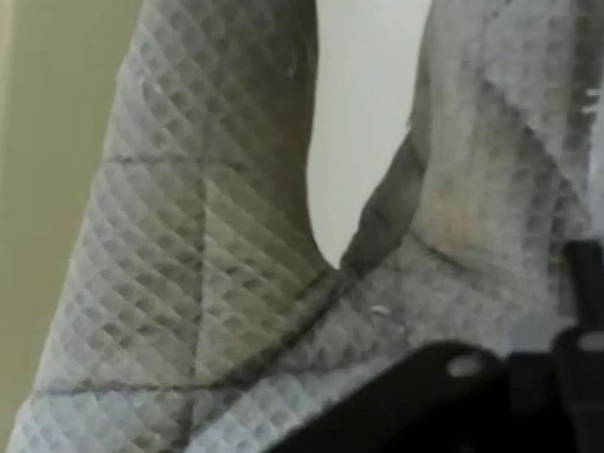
Tell me how far into the scene the point at (320, 10) sits, measured from the camera. about 370 mm
What's the range from the camera to the point at (324, 446)? about 105 mm
Which is farther from the spot the photo was taken from, the point at (369, 30) or the point at (479, 358)? the point at (369, 30)
Now find how far the point at (3, 203) is from the point at (369, 30). about 143 mm
